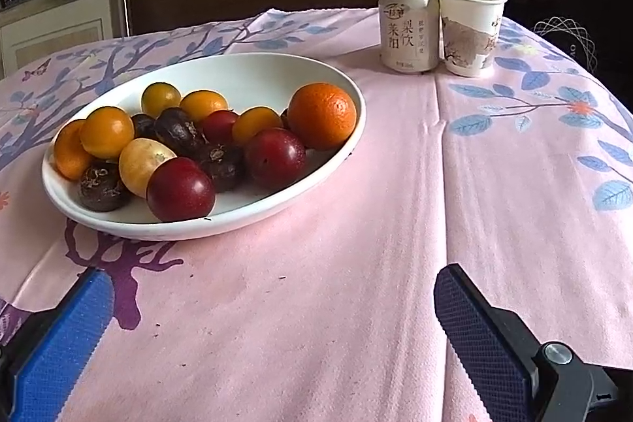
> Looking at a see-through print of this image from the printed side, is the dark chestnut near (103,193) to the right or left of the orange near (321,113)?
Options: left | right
left
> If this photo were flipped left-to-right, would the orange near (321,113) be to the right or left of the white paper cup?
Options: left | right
right
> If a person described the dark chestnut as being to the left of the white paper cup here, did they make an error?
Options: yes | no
no
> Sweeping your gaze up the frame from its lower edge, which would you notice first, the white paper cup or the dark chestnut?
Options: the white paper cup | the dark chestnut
the dark chestnut
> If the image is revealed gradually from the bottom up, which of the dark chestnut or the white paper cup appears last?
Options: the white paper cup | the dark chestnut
the white paper cup
